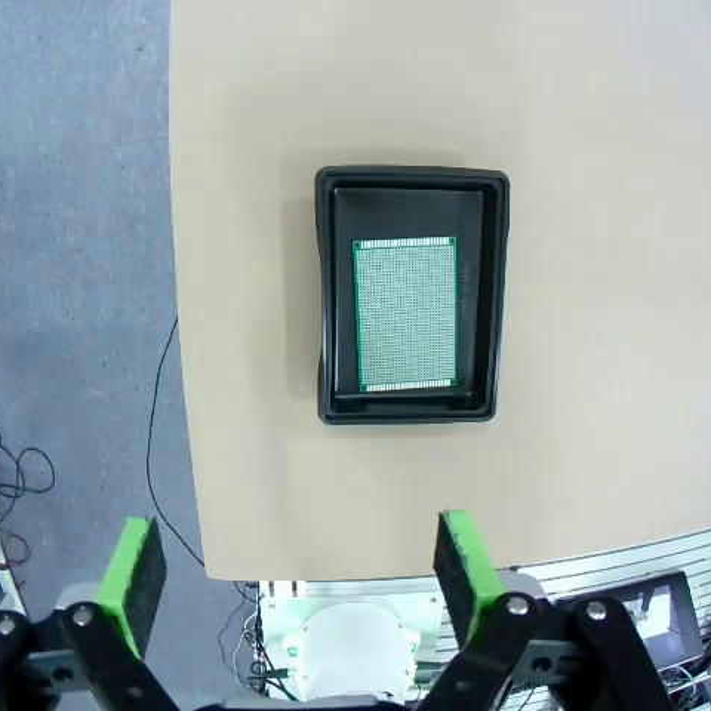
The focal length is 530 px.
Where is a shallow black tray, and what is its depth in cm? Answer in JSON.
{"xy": [363, 200], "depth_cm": 38.1}
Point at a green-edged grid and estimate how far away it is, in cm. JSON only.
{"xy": [406, 277], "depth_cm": 39.8}
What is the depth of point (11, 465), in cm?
142.4
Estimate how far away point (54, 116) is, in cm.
113.4
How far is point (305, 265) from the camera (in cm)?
39.9
